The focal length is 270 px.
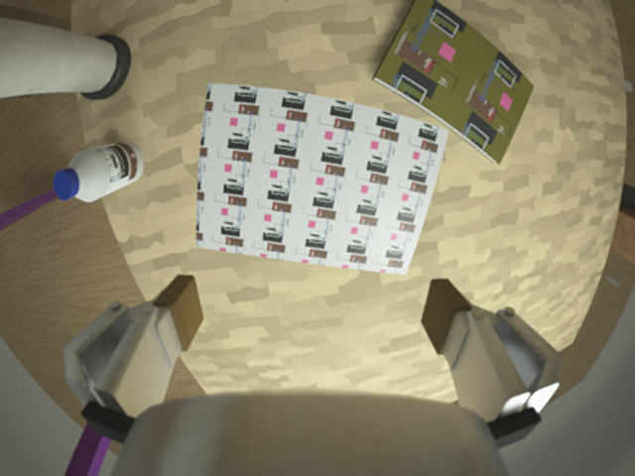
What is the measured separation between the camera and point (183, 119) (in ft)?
0.90

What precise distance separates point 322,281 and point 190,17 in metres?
0.39

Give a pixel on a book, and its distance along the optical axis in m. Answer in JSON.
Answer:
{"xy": [455, 77], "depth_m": 0.256}

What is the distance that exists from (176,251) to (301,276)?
0.18m

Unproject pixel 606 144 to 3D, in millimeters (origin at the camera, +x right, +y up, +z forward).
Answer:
(593, 192, 302)

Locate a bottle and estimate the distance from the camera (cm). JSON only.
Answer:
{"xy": [99, 172], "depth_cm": 20.6}

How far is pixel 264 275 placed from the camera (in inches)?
14.34

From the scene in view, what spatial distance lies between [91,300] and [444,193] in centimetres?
215.7

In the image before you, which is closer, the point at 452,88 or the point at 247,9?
the point at 247,9

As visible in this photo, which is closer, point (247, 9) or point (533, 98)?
point (247, 9)

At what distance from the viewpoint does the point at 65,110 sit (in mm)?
933

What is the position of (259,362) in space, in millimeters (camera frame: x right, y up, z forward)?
(-102, -219, 437)

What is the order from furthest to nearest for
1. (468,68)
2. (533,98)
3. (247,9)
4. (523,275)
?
1. (523,275)
2. (533,98)
3. (468,68)
4. (247,9)

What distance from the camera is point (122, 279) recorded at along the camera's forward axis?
1.38m

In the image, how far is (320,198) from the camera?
0.33m

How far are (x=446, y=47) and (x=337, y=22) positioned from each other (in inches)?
5.19

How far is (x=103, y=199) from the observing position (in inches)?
11.90

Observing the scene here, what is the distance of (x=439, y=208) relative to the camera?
1.117 ft

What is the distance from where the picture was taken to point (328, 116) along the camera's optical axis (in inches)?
11.29
